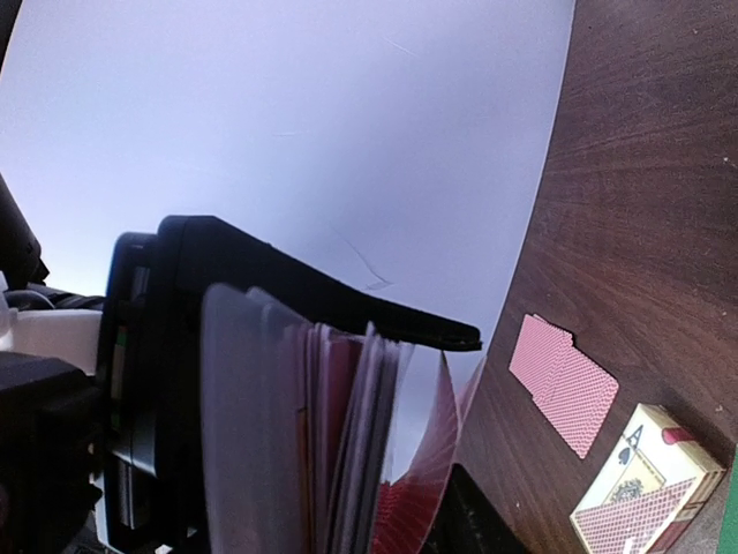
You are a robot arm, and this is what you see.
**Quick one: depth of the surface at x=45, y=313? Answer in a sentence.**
Its depth is about 0.072 m.

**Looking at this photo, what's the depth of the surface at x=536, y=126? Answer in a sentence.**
Its depth is about 0.460 m.

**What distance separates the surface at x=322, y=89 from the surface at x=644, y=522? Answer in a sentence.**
I get 0.528 m.

